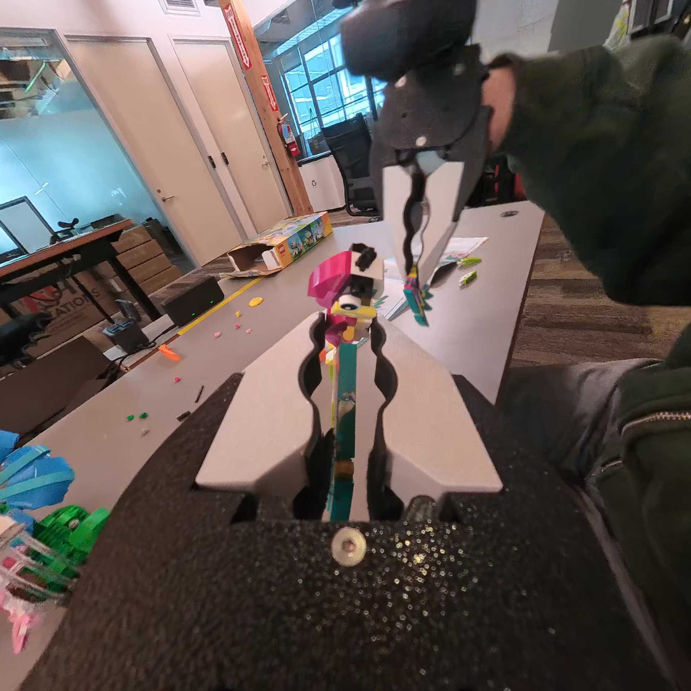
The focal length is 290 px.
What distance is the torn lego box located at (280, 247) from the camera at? 2.4 ft, roughly.
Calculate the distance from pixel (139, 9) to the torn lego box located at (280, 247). Roughly 15.6 ft.
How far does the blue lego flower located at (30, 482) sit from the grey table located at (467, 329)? Roughly 1.5 ft in a straight line.
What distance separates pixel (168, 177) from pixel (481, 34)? ~18.3 ft
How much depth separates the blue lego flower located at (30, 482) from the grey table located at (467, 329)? Roughly 0.3 ft farther from the camera.
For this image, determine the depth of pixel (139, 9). That's 10.5 ft.
